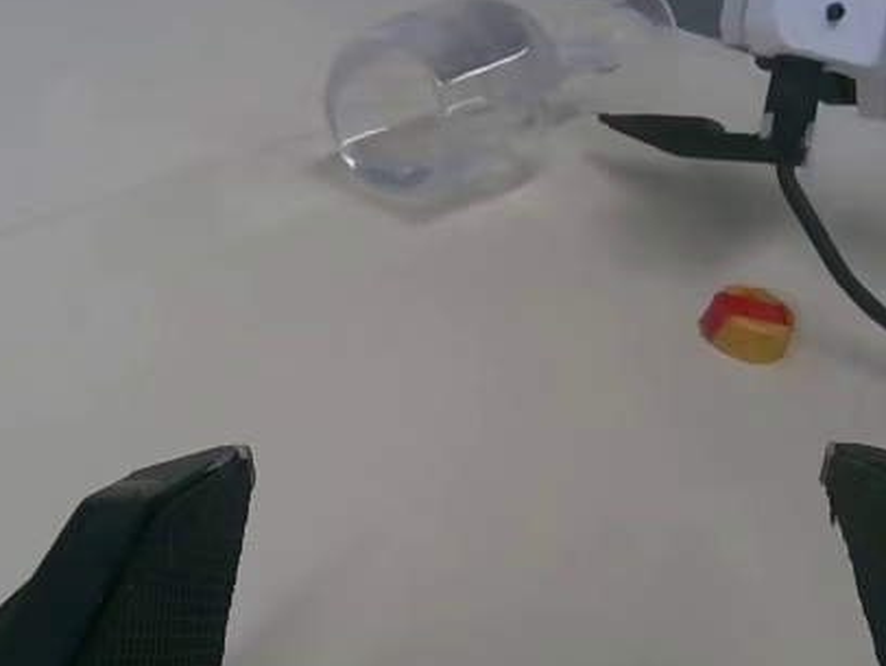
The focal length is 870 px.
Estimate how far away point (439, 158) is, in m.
0.36
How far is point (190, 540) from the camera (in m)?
0.08
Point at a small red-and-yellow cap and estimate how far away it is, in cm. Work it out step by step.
Location: (747, 322)
Edge pixels: (710, 305), (788, 344)
Span in the image = √((788 − 710)² + (344 − 305)²) = 87 px
Actual span ≈ 2.9 cm
Depth = focal length × actual span ÷ span in the image = 870 × 2.9 ÷ 87 = 29.0 cm
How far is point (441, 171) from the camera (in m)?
0.36
